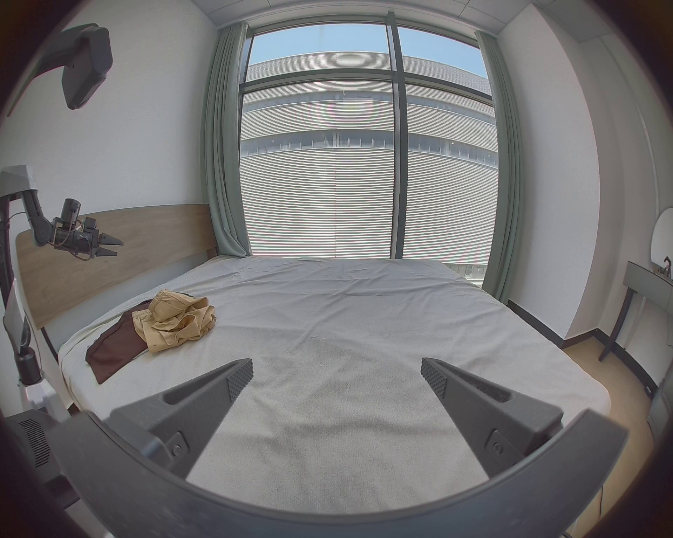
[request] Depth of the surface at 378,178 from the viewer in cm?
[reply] 140.9
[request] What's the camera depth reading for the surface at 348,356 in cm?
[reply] 45.2
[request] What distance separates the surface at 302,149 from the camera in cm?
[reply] 133.1
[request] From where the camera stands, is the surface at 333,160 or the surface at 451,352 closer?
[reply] surface at 451,352
